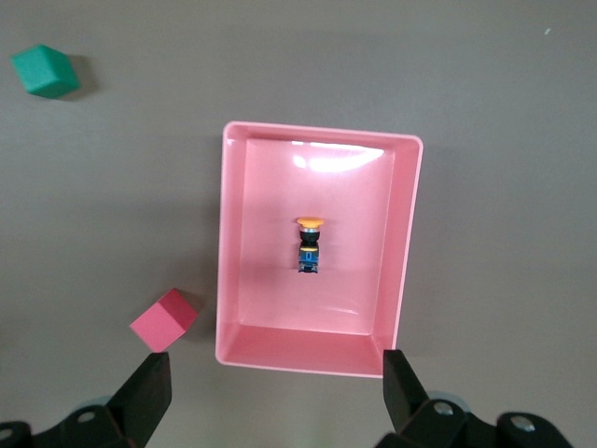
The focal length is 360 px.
[request] Sideways move to line up with the pink bin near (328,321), please.
[reply] right by 6.0cm
[request] Is the pink bin beyond where the jaws end up after a 56cm advance along their pointing direction? (Y/N)
[reply] N
